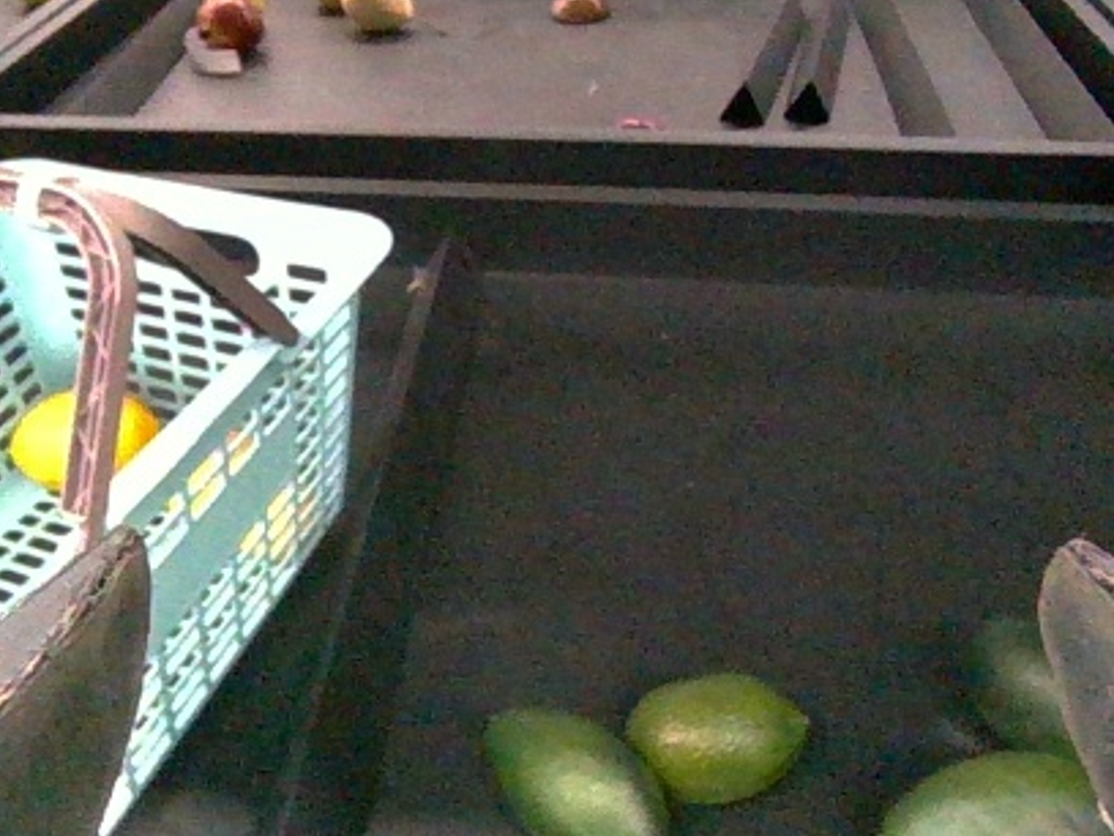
The avocados — how wide is it in reality in centimetres?
6.9
